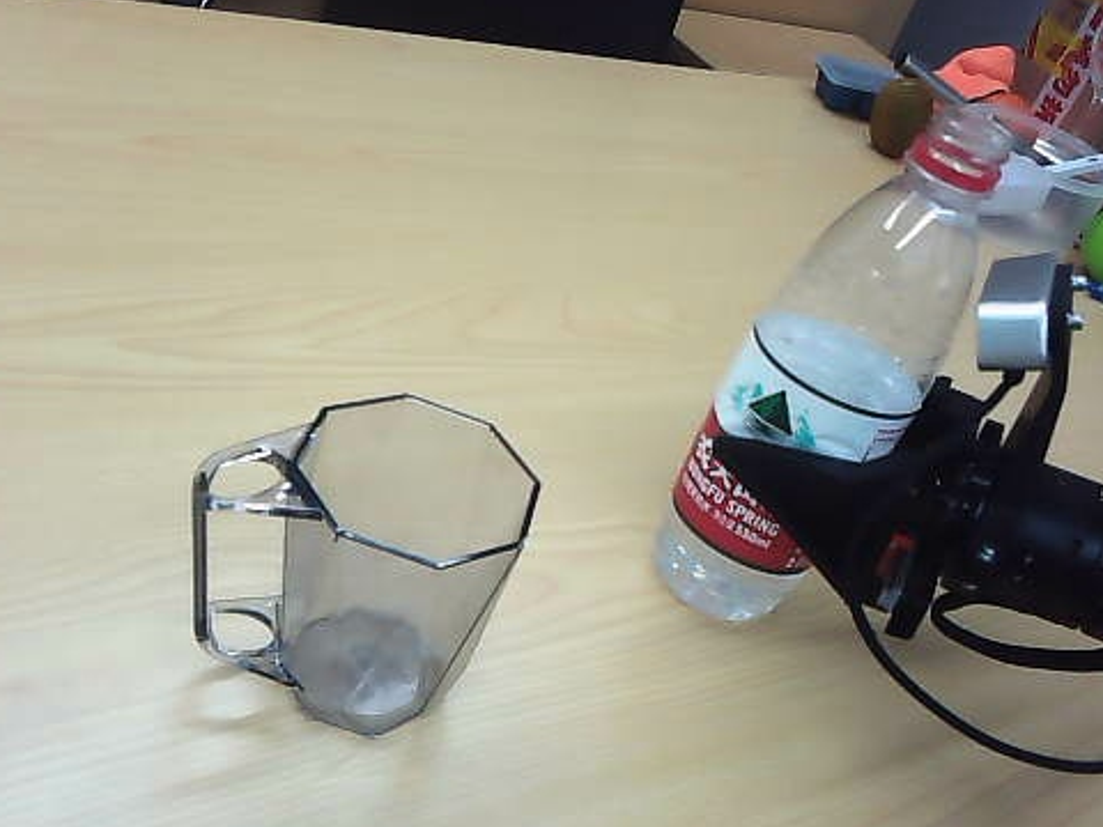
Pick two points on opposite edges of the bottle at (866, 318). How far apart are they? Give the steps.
Real size: about 22.6 cm
Endpoints: (680, 599), (996, 125)
Apparent size = sqrt((996 - 680)^2 + (599 - 125)^2) = 570 px
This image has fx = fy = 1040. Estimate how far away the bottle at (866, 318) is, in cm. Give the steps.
Distance from the camera = focal length * real size / apparent size = 1040 * 22.6 / 570 = 41.2 cm
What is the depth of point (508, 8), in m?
1.302
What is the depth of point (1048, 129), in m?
1.021
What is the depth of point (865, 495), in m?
0.391
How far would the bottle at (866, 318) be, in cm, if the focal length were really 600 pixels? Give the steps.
Distance from the camera = focal length * real size / apparent size = 600 * 22.6 / 570 = 23.8 cm
